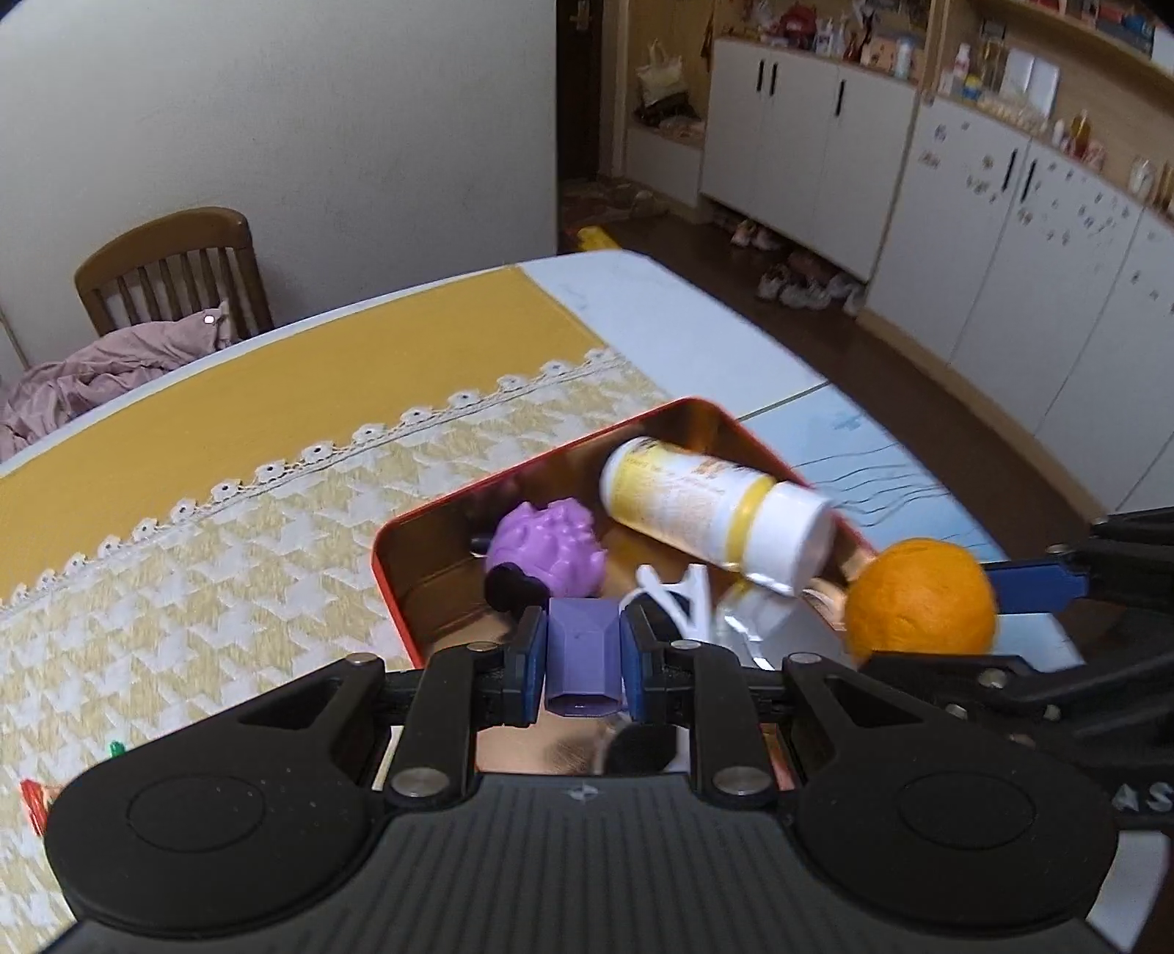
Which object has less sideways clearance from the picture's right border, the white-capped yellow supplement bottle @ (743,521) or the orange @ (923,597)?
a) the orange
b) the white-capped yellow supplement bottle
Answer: a)
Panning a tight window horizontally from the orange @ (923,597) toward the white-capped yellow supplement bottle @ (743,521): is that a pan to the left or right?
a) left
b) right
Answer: a)
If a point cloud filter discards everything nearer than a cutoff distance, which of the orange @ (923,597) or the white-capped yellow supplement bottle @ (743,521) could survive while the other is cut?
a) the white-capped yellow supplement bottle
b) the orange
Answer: a)
